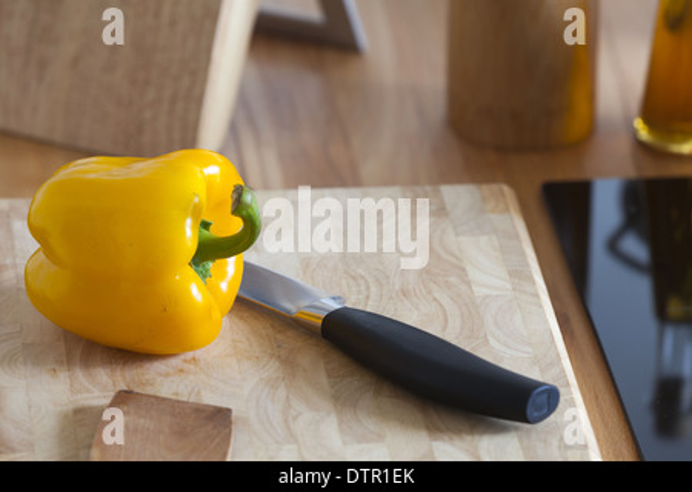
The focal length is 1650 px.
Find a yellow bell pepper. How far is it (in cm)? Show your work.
Position in the image: (142, 248)
Opposite edges: (25, 275), (259, 220)
Size in pixels = √((259 - 25)² + (275 - 220)²) = 240 px
Actual size ≈ 10.4 cm
Distance = focal length · actual size / size in pixels = 1650 · 10.4 / 240 = 71.5 cm
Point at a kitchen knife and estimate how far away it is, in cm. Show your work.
Position in the image: (405, 351)
Opposite edges: (245, 280), (546, 415)
Size in pixels = √((546 - 245)² + (415 - 280)²) = 330 px
Actual size ≈ 14.1 cm
Distance = focal length · actual size / size in pixels = 1650 · 14.1 / 330 = 70.5 cm
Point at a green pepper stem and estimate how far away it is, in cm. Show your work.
Position in the image: (236, 240)
Opposite edges: (194, 266), (256, 199)
Size in pixels = √((256 - 194)² + (266 - 199)²) = 91 px
Actual size ≈ 4.0 cm
Distance = focal length · actual size / size in pixels = 1650 · 4.0 / 91 = 72.5 cm
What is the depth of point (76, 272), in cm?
72.0
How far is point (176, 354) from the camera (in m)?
0.733
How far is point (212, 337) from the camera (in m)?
0.730
